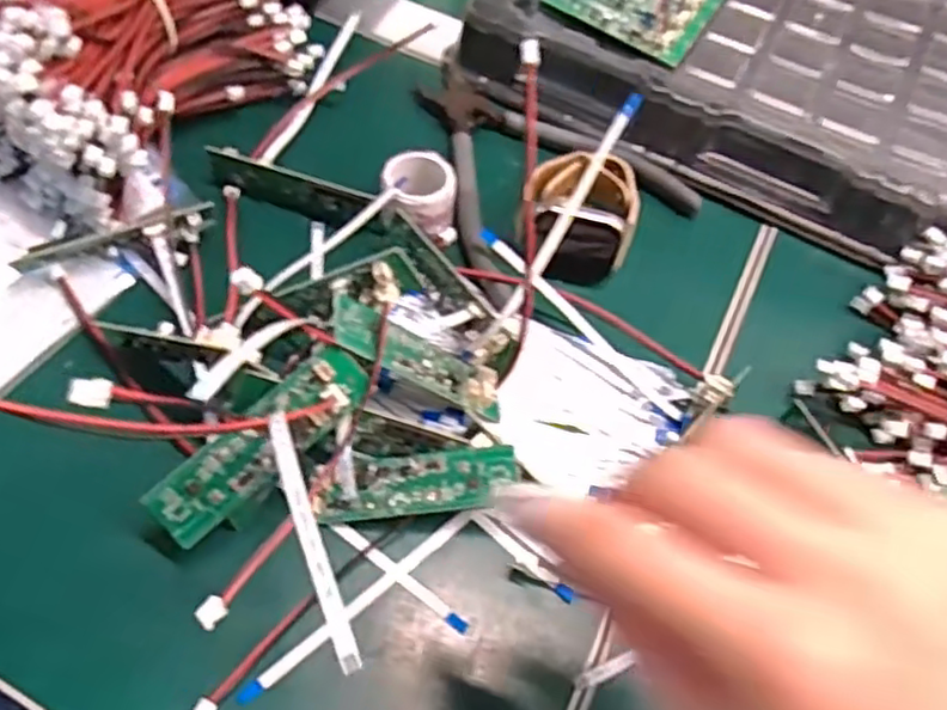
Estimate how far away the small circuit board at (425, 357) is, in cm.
29.2
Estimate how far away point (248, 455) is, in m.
0.261
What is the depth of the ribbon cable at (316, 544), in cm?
19.4
